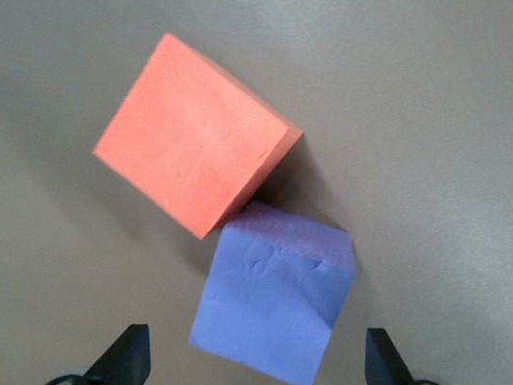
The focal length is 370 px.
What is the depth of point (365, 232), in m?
0.205
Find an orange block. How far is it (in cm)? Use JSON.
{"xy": [193, 170], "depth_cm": 15.1}
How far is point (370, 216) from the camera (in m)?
0.203
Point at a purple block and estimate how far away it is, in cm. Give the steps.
Pixel: (275, 303)
Endpoints: (210, 268), (337, 315)
Size in the image = √((337 − 210)² + (315 − 268)²) = 135 px
Real size ≈ 5.7 cm
Distance = focal length × real size / size in the image = 370 × 5.7 / 135 = 15.6 cm
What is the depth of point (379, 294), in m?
0.210
